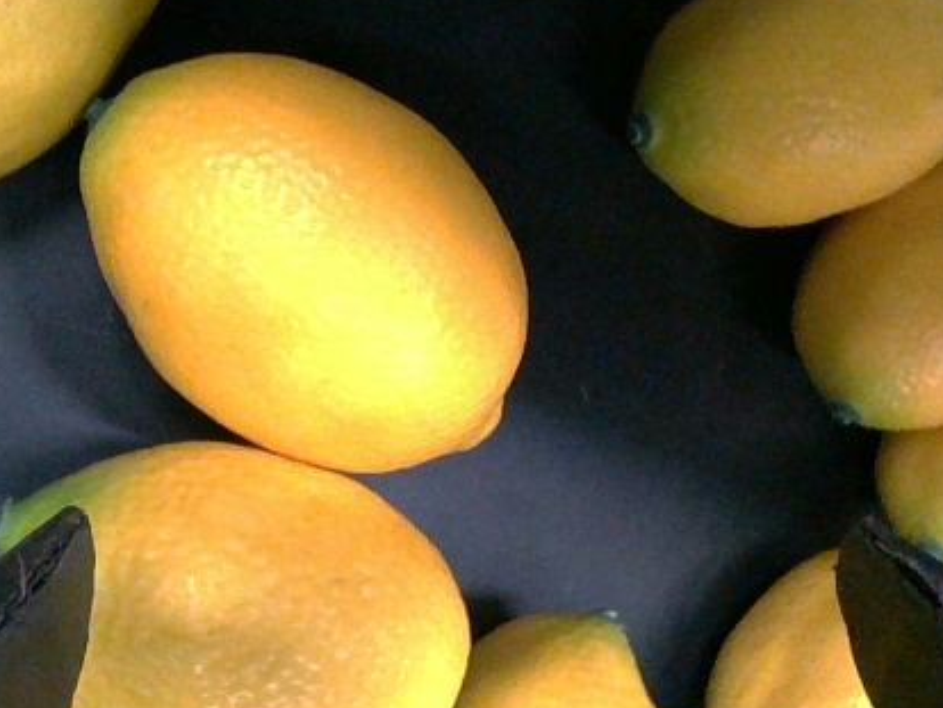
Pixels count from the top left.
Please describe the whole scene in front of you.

I see a number of oval fruits with dimpled skin spread over a dark surface, and many of them are cut off by the edges of the view. One whole fruit lies in the upper left, brightly lit, with another touching it from below. Two dark gripper fingertips reach in at the bottom left and bottom right.

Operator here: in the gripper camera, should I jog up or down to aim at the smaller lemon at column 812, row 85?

up

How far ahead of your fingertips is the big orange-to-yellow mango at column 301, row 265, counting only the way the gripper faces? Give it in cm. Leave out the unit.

4.9

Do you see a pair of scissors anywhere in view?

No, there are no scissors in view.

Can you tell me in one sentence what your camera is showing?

Several yellow-orange, lemon-like fruits are lying on a dark surface, with the dark tips of my gripper at the lower corners.

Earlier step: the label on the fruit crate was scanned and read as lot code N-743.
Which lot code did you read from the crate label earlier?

Lot code N-743.

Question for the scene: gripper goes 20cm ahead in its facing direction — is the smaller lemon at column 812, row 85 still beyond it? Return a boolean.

false

